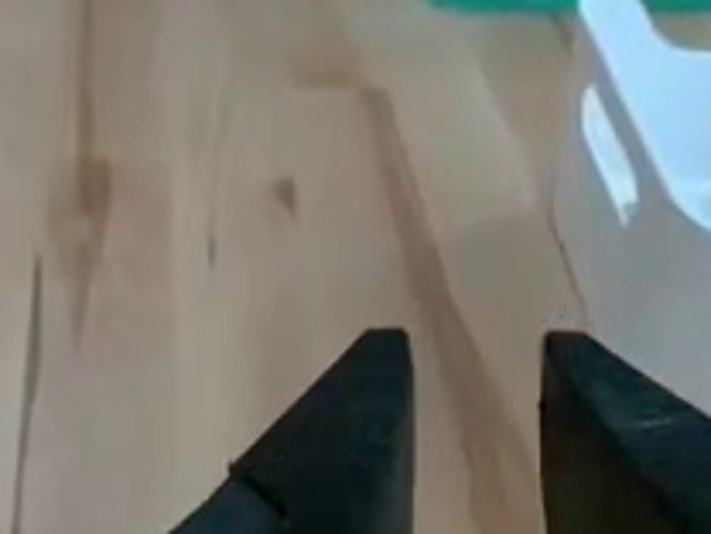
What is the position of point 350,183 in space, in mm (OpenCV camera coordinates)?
(-1, -31, 402)

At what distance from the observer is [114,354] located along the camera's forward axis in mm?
330

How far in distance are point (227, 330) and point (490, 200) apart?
0.380 feet

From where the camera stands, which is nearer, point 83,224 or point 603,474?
point 603,474

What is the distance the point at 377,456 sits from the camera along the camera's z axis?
0.079 meters

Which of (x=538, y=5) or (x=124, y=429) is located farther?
(x=538, y=5)

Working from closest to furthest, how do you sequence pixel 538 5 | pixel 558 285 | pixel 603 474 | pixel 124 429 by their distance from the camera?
pixel 603 474
pixel 124 429
pixel 558 285
pixel 538 5

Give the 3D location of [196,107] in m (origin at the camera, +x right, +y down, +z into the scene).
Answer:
(-0.060, -0.061, 0.428)

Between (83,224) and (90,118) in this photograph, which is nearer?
(83,224)

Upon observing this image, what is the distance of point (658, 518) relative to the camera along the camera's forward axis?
0.245 feet

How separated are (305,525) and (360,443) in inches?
0.51

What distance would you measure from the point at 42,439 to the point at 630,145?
179mm

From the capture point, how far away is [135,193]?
0.385m

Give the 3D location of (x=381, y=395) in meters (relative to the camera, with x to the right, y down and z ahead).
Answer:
(0.002, 0.010, 0.090)

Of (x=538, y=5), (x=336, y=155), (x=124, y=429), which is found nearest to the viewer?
(x=124, y=429)

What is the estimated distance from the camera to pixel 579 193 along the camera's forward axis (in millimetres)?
365

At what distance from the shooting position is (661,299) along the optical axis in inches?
11.74

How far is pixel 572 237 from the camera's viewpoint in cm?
37.2

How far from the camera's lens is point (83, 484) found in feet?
0.968

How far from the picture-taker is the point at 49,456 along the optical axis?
300 mm

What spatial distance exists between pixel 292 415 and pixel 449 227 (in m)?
0.307

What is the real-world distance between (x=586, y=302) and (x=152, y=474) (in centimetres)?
14.9

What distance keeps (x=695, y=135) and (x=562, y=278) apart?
80mm
